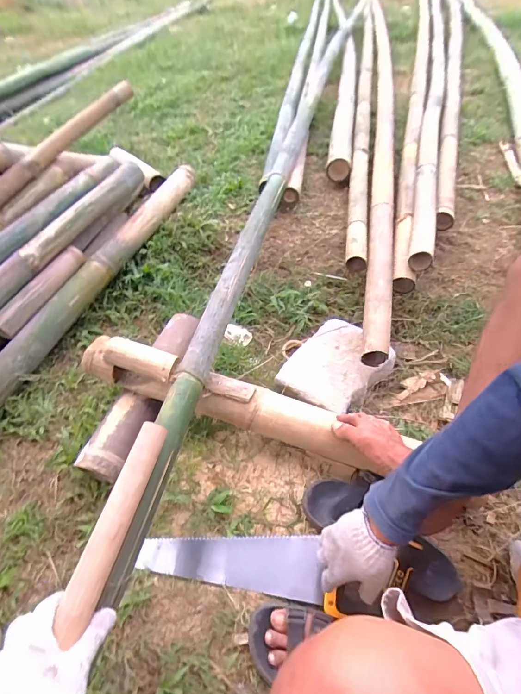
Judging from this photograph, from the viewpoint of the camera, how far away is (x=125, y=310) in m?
1.062

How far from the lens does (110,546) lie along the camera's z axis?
0.448m

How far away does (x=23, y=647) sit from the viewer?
0.369 metres

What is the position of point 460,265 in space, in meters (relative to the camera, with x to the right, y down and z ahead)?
(0.552, -0.227, 0.987)

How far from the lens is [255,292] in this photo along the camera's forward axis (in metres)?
1.041

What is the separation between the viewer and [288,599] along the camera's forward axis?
60.3cm

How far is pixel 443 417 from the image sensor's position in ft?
2.633

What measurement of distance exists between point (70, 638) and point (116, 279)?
3.020ft

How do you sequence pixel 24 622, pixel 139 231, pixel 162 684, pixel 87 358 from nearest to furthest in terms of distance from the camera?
1. pixel 24 622
2. pixel 162 684
3. pixel 87 358
4. pixel 139 231

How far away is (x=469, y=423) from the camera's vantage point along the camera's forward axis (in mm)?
409

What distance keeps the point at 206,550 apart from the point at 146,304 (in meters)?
0.707

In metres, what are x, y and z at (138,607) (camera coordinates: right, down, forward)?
(-0.207, 0.440, 0.595)

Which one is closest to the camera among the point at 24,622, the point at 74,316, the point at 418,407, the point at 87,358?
the point at 24,622

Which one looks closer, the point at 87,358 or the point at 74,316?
the point at 87,358

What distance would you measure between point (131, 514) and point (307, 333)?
2.072ft

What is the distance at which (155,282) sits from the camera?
3.562 feet

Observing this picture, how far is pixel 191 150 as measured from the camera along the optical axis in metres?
1.593

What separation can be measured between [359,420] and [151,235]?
2.875 ft

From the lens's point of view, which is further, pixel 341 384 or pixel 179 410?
pixel 341 384

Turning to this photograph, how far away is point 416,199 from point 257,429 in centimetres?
78.4

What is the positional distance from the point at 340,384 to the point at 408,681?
0.615 m

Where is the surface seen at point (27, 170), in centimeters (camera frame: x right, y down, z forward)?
(-71.2, -53.9, 105.9)

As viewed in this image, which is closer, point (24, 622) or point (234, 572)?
point (24, 622)
